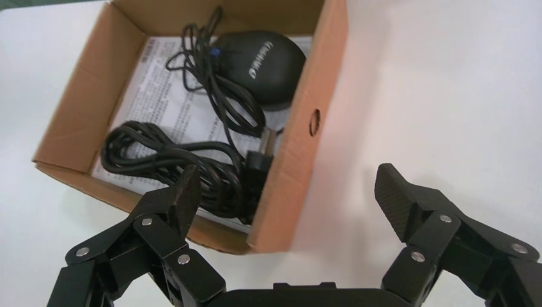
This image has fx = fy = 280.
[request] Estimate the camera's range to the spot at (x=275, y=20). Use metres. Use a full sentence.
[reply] The distance from the camera to the spot at (x=275, y=20) is 0.228 m.
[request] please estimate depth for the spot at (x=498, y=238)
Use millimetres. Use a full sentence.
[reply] The z-distance from the camera to the spot at (x=498, y=238) is 90 mm.
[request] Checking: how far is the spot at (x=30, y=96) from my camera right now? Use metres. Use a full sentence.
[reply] The z-distance from the camera to the spot at (x=30, y=96) is 0.398 m.
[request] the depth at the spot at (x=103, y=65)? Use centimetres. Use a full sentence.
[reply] From where the picture was taken, the spot at (x=103, y=65) is about 27.7 cm away.
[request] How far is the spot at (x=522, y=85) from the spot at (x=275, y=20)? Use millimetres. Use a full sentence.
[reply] Measured point to point, the spot at (x=522, y=85) and the spot at (x=275, y=20) are 174 mm apart.
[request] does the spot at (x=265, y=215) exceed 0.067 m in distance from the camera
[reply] Yes
